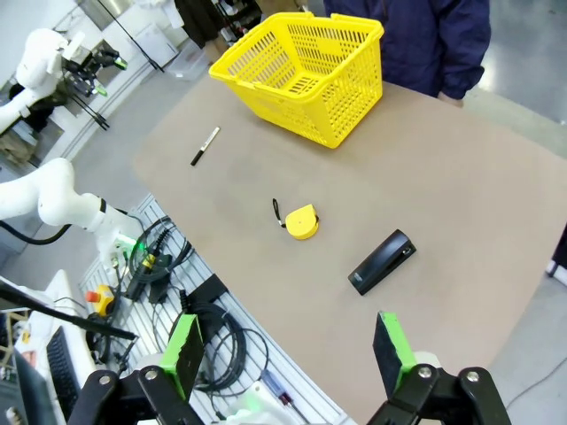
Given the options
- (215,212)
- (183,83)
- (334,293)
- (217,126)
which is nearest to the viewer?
(334,293)

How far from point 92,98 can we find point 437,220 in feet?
14.035

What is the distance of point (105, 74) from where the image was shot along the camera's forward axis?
3390 mm

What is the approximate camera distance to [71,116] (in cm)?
334.5

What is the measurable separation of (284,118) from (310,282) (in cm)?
36.0

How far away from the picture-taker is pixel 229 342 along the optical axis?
72.4 cm

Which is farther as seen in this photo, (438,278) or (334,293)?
(334,293)

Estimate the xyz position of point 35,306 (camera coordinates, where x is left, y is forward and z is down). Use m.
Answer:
(0.557, 0.549, 0.196)

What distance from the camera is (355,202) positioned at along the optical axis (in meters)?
0.591

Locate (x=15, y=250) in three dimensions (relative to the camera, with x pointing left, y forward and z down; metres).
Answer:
(3.688, 3.292, 0.419)

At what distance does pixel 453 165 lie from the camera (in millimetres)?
537

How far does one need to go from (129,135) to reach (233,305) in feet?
9.726

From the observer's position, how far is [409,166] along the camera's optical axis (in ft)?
1.893

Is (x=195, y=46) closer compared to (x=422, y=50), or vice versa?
(x=422, y=50)

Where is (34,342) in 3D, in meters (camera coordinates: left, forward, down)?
(1.046, 0.986, 0.515)

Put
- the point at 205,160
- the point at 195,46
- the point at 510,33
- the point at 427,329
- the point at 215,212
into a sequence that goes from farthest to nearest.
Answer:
the point at 195,46 → the point at 510,33 → the point at 205,160 → the point at 215,212 → the point at 427,329

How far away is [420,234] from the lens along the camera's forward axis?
0.509m

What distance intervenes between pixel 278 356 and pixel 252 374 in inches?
3.06

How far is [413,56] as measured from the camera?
63.6 cm

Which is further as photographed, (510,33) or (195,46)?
(195,46)

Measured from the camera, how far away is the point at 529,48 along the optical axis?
1.573 meters

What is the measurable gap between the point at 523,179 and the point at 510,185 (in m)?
0.031

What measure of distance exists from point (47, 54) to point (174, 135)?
499mm
